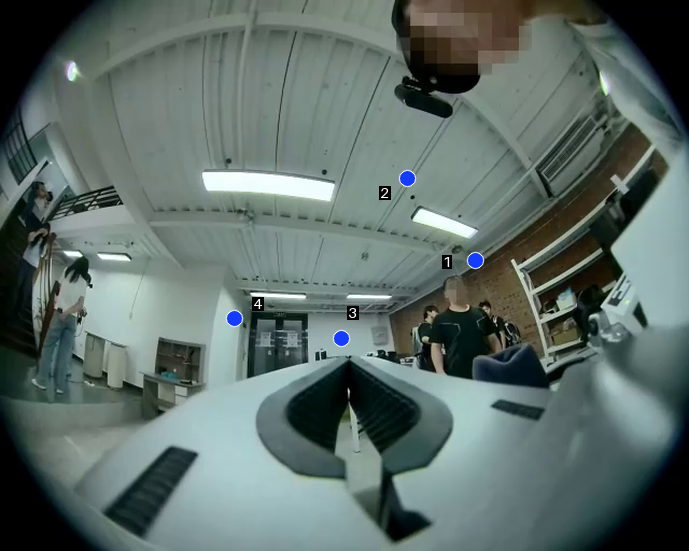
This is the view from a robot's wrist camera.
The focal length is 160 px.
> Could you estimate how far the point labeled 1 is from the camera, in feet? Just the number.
9.6
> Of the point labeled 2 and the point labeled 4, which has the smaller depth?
point labeled 2
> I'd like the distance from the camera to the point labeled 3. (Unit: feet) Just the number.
15.1
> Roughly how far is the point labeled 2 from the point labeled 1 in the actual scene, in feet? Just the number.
8.3
